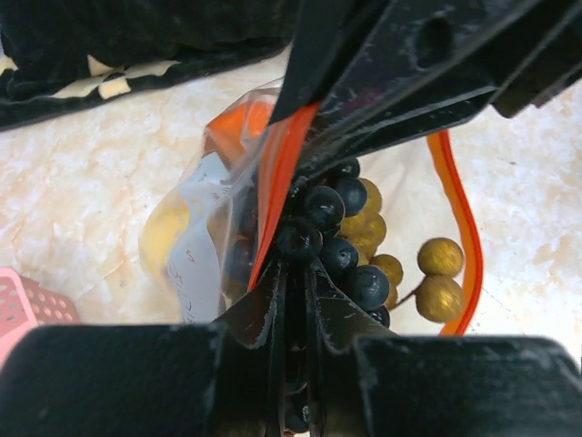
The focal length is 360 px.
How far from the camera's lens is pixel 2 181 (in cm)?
41.0

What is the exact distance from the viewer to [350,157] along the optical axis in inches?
4.93

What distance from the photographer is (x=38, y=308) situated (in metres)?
0.286

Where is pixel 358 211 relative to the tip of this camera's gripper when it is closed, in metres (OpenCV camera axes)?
(0.029, -0.023, 0.020)

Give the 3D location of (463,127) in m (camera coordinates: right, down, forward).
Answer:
(0.198, -0.109, 0.417)

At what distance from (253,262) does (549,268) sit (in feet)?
1.145

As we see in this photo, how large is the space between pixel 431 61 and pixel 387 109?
33 millimetres

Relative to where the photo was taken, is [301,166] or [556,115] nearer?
[301,166]

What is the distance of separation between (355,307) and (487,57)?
0.073 m

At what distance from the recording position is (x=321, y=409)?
0.217 ft

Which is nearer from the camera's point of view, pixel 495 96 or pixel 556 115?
pixel 495 96

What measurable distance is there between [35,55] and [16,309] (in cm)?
29.1

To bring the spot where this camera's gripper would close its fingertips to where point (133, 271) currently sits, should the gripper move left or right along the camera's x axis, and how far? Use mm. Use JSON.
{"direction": "left", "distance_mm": 168}

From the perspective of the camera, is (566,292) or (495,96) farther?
(566,292)

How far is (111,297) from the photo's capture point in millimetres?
355

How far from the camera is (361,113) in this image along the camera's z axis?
82mm

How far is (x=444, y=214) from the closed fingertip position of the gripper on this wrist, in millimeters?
278

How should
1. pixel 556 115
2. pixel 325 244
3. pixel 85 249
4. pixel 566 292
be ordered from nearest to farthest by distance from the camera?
pixel 325 244, pixel 566 292, pixel 85 249, pixel 556 115

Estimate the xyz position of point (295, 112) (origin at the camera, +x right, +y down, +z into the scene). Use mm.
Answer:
(0, -28, 94)

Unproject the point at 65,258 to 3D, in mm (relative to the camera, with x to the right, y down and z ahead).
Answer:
(-244, 41, 373)

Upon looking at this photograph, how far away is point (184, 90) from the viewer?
45.2 centimetres

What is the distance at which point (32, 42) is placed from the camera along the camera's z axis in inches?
15.66

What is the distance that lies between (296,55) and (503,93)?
67 millimetres

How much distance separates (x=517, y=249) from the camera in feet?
1.181

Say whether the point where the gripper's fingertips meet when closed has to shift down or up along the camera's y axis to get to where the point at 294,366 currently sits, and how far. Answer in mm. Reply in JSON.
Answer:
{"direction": "down", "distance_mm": 29}

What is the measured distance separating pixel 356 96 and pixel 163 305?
12.86 inches

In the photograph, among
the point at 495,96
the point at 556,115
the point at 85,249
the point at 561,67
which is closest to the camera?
the point at 561,67
